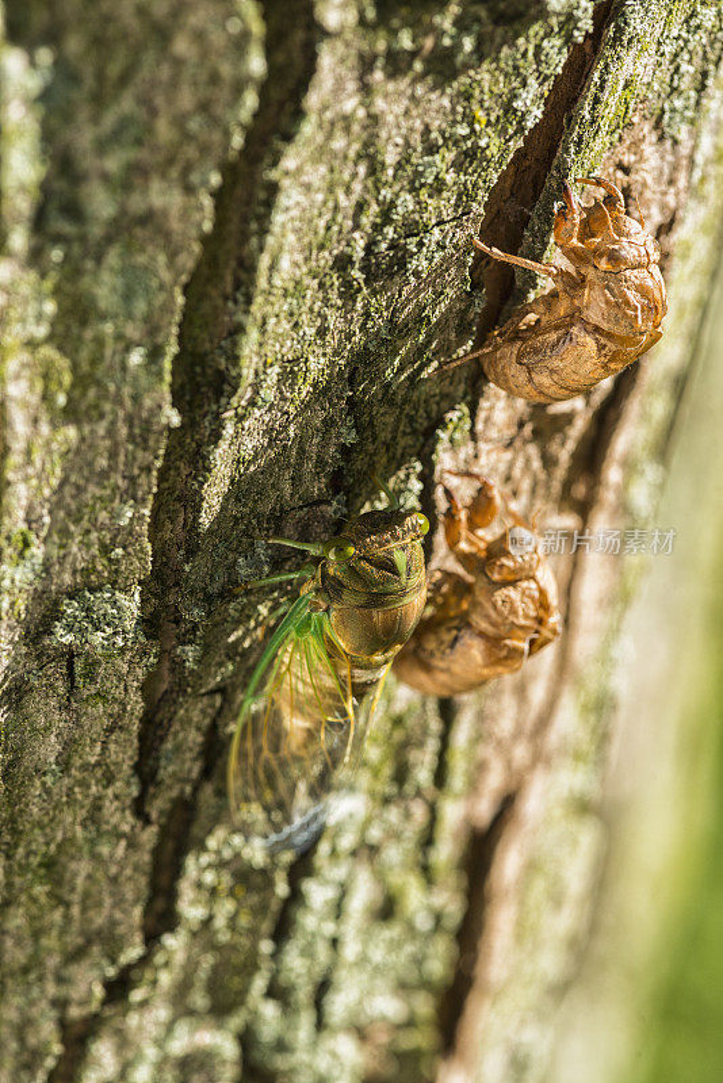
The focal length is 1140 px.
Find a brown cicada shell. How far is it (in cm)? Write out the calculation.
Position in the image: (581, 305)
Edge pixels: (521, 397), (635, 221)
Apparent size = √((635 − 521)² + (397 − 221)²) = 210 px
Physical size ≈ 2.4 cm
Depth = focal length × physical size ÷ apparent size = 1140 × 2.4 ÷ 210 = 13.0 cm
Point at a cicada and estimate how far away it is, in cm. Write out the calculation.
Position in the image: (325, 674)
Edge pixels: (257, 837), (396, 509)
Apparent size = √((396 − 257)² + (837 − 509)²) = 356 px
Physical size ≈ 4.7 cm
Depth = focal length × physical size ÷ apparent size = 1140 × 4.7 ÷ 356 = 15.1 cm
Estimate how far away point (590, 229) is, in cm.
13.3
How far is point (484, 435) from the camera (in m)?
0.153
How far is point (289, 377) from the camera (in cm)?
12.9
